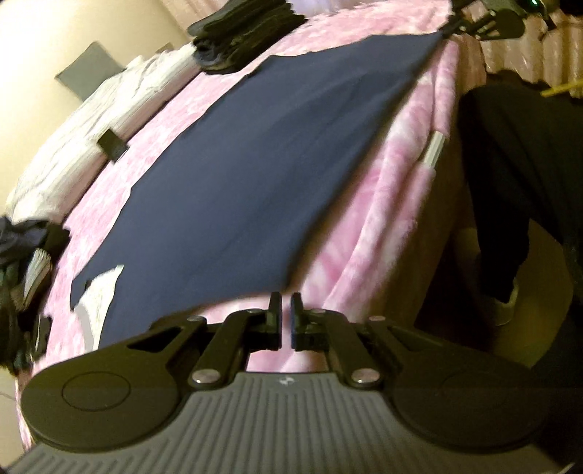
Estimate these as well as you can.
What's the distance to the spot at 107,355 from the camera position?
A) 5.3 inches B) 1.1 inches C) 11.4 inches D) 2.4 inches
D)
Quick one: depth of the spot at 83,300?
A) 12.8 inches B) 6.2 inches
A)
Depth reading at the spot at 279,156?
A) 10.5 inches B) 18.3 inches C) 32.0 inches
A)
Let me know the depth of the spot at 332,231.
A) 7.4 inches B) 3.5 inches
A)
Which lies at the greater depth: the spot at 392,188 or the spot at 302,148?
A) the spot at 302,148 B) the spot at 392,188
A)
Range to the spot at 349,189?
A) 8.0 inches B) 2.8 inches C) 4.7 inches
A)
